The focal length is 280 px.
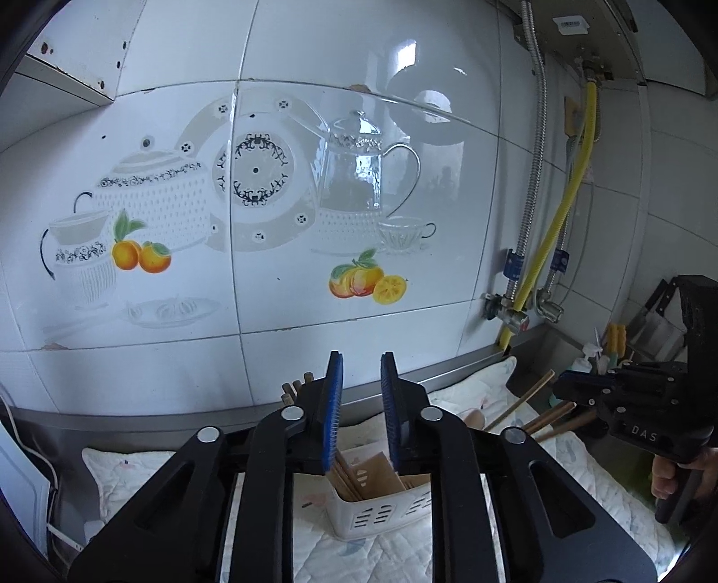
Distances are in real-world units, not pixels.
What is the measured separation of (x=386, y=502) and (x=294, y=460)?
7.92 inches

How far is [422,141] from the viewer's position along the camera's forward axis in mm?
270

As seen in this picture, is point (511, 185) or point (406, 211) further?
point (511, 185)

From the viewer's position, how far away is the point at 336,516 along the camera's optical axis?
8.40 inches

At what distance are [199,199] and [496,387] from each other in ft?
1.946

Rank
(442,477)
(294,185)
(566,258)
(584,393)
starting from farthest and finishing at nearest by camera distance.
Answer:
1. (566,258)
2. (294,185)
3. (584,393)
4. (442,477)

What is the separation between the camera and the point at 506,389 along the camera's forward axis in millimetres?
515

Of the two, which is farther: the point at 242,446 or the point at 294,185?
the point at 294,185

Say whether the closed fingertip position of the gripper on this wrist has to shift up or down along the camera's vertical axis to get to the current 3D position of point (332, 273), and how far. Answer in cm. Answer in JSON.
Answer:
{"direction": "up", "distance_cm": 5.2}

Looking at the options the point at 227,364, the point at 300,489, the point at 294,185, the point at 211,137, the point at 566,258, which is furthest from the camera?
the point at 566,258

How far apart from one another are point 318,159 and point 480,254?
26.5cm

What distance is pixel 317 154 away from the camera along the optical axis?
233mm

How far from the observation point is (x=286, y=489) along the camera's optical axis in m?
0.053

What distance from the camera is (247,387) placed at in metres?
0.298

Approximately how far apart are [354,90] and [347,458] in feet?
1.194

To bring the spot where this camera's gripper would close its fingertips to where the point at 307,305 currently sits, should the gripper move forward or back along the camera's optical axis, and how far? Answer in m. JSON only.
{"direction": "forward", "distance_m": 0.161}

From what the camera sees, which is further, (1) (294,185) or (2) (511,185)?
(2) (511,185)

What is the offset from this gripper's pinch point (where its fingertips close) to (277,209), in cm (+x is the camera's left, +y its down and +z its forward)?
(7.7, -10.9, 10.8)

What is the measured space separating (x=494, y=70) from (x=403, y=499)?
536mm

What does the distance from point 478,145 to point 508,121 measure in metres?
0.085

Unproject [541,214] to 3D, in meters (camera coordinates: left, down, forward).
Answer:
(-0.328, -0.137, 0.413)

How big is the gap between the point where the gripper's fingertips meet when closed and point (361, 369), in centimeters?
24.3

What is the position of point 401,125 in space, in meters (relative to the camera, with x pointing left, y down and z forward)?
(-0.043, -0.174, 0.253)

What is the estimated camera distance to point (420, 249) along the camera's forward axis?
326 mm

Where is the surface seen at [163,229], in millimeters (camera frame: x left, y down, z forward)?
(177, -54, 197)

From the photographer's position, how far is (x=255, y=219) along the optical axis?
9.17 inches

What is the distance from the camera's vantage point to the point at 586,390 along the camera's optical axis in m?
0.146
